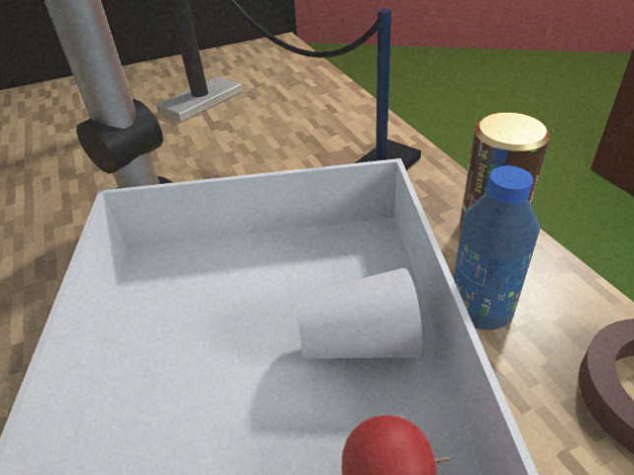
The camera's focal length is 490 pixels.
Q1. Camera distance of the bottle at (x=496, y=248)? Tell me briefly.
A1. The camera sees the bottle at (x=496, y=248) at a depth of 36.1 cm.

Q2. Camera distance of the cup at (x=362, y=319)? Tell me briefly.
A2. The camera sees the cup at (x=362, y=319) at a depth of 36.2 cm.

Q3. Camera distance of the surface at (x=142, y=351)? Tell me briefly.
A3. The camera sees the surface at (x=142, y=351) at a depth of 42.8 cm.

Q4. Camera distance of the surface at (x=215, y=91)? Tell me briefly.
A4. The camera sees the surface at (x=215, y=91) at a depth of 78.9 cm.

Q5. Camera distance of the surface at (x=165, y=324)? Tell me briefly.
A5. The camera sees the surface at (x=165, y=324) at a depth of 44.9 cm.

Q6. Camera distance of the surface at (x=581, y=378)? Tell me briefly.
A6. The camera sees the surface at (x=581, y=378) at a depth of 37.4 cm.

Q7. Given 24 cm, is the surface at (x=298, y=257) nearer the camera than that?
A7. No

